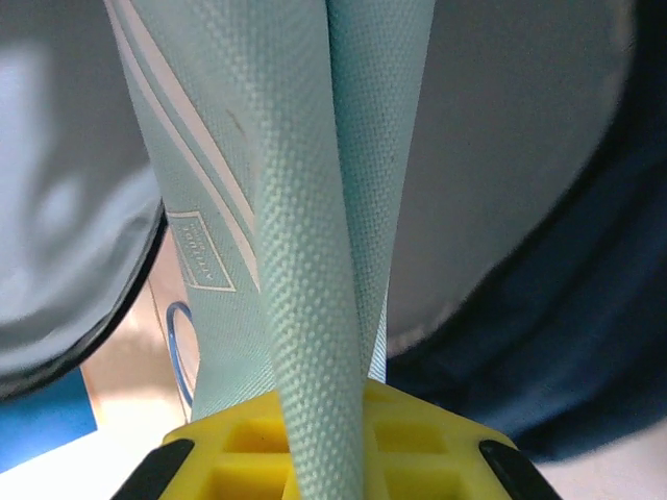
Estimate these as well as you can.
From the camera's point of view, is the surface at [175, 275] or the surface at [280, 426] farther away? Tell me briefly.
Answer: Looks like the surface at [175, 275].
What distance is the flat mint-green woven pouch at [314, 230] from the camera at? Tell me briefly.
Answer: About 5.7 centimeters from the camera.
